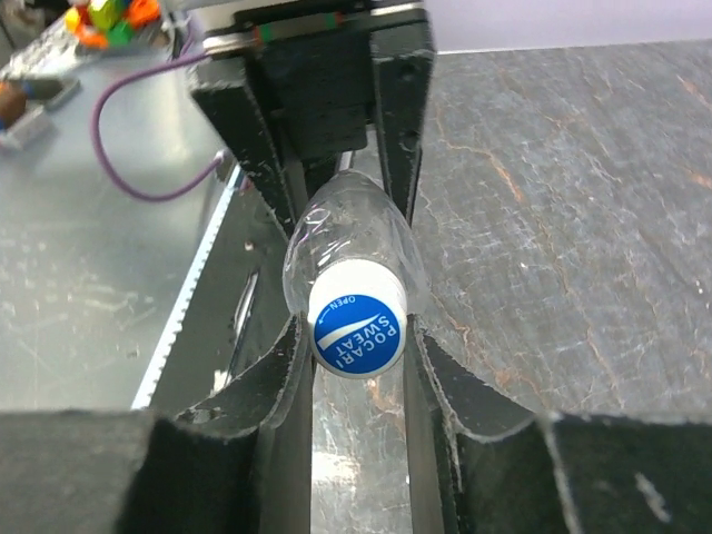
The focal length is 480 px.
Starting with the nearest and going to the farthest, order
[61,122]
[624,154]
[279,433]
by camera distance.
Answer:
[279,433] → [624,154] → [61,122]

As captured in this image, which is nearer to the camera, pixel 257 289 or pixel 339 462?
pixel 339 462

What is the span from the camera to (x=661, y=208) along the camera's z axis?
1.367ft

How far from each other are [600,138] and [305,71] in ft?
1.36

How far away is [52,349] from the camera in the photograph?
15.66 inches

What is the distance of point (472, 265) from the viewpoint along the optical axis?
0.40 m

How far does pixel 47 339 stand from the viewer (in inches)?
15.95

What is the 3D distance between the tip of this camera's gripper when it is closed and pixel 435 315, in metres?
0.23

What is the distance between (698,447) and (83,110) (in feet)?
2.50

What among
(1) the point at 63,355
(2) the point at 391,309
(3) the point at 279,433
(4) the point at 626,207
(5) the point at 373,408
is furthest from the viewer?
(4) the point at 626,207

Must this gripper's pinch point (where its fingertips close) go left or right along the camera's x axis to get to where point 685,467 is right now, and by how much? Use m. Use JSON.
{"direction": "right", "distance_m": 0.020}

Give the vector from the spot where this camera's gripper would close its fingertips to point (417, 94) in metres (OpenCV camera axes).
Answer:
(0.021, -0.081, 0.027)

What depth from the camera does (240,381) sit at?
0.306ft

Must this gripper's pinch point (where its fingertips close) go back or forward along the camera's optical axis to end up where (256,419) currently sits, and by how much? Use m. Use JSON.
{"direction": "back", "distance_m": 0.078}

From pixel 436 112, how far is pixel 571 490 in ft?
1.84

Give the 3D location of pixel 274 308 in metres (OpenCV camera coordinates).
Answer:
(-0.067, 0.034, 0.398)

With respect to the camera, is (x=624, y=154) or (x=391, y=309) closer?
(x=391, y=309)

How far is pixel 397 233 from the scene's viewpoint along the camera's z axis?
7.26 inches

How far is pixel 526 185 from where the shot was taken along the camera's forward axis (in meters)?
0.46

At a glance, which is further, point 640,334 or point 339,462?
point 640,334

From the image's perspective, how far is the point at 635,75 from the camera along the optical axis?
553 millimetres

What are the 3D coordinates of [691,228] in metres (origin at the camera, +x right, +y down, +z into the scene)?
(0.285, -0.033, 0.398)

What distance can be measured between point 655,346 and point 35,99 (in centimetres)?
79.0

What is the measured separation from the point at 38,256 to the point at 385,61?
17.76 inches

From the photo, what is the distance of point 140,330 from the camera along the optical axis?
1.312ft

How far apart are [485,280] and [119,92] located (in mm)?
573

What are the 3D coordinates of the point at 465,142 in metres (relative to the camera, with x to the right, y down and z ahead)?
(0.117, -0.132, 0.510)
